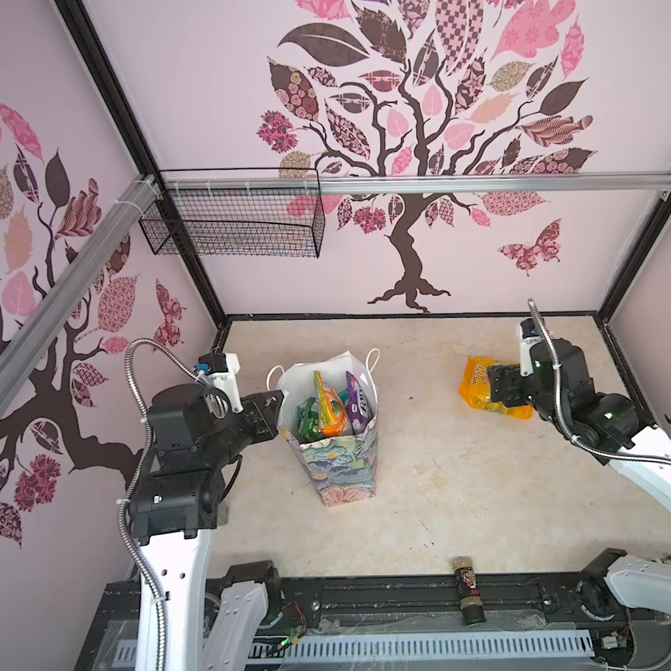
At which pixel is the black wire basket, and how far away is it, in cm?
(207, 209), 95.6 cm
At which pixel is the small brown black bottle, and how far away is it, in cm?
(465, 573), 75.7 cm
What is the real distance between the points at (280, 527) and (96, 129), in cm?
86.1
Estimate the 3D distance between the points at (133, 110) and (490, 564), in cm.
115.1
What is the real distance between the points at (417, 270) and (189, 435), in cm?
83.1
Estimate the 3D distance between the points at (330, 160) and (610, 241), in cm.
78.7
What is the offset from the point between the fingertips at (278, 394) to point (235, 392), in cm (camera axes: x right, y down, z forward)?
-3.0, -1.4, -10.4
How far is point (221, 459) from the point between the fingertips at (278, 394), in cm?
17.4
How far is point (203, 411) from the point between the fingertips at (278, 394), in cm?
19.5
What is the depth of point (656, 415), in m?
1.07
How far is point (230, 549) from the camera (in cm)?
81.8
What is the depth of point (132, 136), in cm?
82.1
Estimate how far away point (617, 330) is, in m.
1.26
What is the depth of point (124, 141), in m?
0.83
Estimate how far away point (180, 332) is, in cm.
105.4
